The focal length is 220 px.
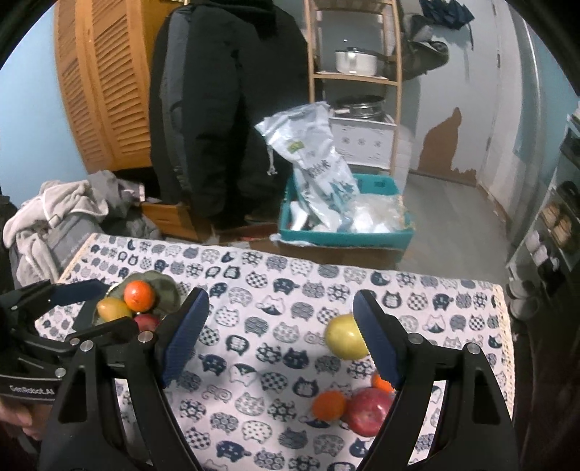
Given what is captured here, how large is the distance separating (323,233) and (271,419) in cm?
40.9

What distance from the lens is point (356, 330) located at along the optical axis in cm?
28.5

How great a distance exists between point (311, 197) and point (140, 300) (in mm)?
481

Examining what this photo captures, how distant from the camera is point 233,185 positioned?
2.334 feet

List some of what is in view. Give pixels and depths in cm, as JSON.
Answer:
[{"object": "yellow fruit", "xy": [113, 309], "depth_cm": 33.1}, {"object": "red apple", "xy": [147, 321], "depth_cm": 30.7}, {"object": "wooden shelf", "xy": [353, 76], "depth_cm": 54.6}, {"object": "teal bin", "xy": [344, 236], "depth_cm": 52.1}, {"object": "grey-green dish", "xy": [167, 286], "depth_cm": 43.5}, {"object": "yellow-green apple", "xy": [344, 341], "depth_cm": 28.0}]

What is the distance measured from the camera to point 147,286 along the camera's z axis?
0.39 meters

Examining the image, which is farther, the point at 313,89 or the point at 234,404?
the point at 313,89

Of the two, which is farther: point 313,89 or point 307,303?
point 313,89

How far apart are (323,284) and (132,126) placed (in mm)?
878

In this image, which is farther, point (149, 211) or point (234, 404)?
point (149, 211)

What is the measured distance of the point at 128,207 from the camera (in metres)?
0.85

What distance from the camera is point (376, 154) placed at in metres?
0.66

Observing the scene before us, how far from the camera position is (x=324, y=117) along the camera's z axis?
0.56m

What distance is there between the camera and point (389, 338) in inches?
2.83

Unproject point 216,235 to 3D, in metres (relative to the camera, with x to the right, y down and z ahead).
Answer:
(-0.307, 0.006, 1.049)

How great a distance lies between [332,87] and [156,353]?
1.03 meters

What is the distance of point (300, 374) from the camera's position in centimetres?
29.3

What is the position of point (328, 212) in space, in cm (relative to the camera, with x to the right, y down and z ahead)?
(13.0, -6.0, 58.7)
